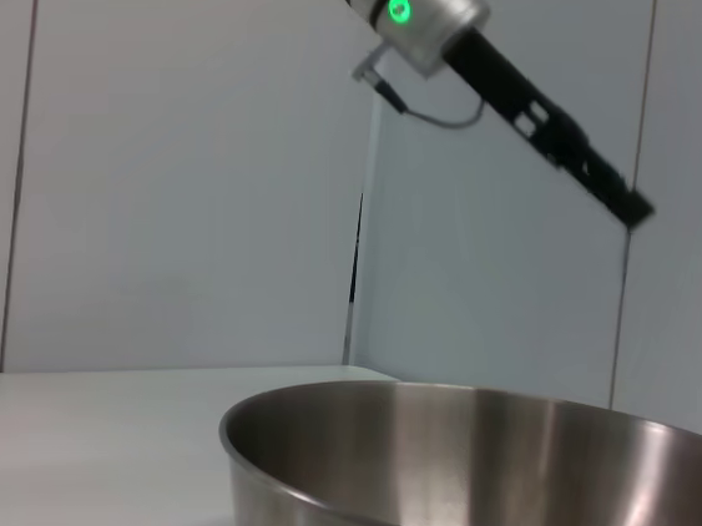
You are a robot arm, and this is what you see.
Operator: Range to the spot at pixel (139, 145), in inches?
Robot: Around 31.1 inches.
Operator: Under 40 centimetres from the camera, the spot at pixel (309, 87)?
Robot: No
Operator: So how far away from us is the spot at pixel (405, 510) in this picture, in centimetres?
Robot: Depth: 37.0 centimetres.
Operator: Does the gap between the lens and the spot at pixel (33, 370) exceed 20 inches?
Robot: Yes
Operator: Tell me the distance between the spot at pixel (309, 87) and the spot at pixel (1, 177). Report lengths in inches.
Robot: About 13.8 inches.
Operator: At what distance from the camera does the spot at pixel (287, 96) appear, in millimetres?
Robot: The depth is 877 millimetres.
